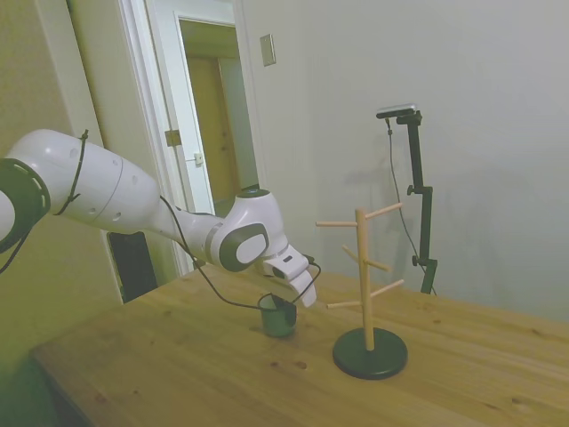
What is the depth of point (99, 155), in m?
0.466
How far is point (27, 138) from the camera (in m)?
0.426
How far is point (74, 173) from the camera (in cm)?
43.7
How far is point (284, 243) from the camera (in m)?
0.736
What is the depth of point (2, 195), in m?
0.348
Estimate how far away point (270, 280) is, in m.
0.787
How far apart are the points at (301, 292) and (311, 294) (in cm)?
2.8
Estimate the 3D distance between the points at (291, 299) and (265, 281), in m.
0.085
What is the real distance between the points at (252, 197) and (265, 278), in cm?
22.0
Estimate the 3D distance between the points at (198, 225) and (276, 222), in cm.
15.6
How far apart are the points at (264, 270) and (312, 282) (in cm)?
10.3
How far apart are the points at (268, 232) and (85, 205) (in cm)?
33.5
